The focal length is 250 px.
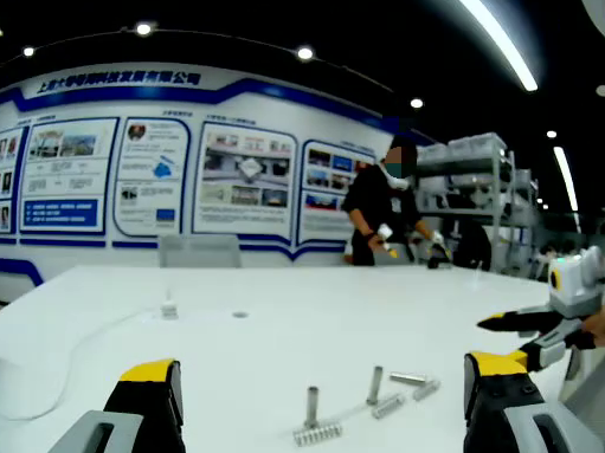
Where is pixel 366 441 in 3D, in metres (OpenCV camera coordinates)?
(0.065, 0.230, 0.188)

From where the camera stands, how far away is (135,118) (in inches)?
69.74

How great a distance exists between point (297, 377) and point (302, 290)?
0.510m

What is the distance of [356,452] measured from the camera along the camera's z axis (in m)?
0.173

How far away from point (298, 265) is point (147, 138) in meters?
1.949

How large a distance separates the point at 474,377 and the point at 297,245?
2.473 meters

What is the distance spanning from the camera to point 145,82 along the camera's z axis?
5.786ft

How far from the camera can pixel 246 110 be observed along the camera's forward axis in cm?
223.5

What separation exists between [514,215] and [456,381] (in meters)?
2.867

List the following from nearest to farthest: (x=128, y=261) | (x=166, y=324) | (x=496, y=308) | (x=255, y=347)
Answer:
(x=255, y=347), (x=166, y=324), (x=496, y=308), (x=128, y=261)

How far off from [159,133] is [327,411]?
2.373m

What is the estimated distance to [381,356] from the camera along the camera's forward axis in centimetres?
38.9

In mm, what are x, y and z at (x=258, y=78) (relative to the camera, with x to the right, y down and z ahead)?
(-474, -1543, 2264)

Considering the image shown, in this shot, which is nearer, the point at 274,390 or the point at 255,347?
the point at 274,390

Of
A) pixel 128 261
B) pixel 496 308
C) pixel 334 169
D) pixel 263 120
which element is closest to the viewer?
pixel 496 308

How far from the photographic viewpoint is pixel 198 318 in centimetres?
50.7

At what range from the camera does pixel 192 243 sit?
1.122 m

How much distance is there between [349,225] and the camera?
109.83 inches

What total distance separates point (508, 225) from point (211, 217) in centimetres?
317.4

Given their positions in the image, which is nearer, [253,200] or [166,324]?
[166,324]

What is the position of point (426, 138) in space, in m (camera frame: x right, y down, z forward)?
(1.878, -1.383, 3.358)

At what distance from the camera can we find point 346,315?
1.986 ft

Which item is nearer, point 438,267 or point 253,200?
point 438,267
